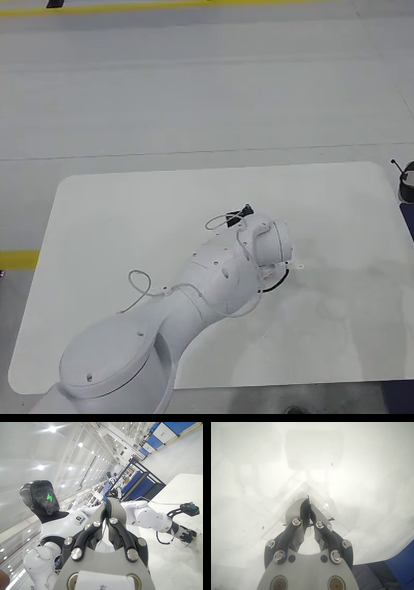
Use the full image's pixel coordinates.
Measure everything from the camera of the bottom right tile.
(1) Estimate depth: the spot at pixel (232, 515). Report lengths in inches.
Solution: Depth: 5.1 in.
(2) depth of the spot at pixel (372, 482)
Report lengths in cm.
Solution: It's 12.0 cm away.
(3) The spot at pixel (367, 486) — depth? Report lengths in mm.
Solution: Close to 122 mm.
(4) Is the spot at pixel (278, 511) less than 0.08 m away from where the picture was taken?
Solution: no
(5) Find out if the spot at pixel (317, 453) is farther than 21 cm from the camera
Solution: no
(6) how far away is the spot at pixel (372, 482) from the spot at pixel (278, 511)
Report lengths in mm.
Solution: It comes to 164 mm.
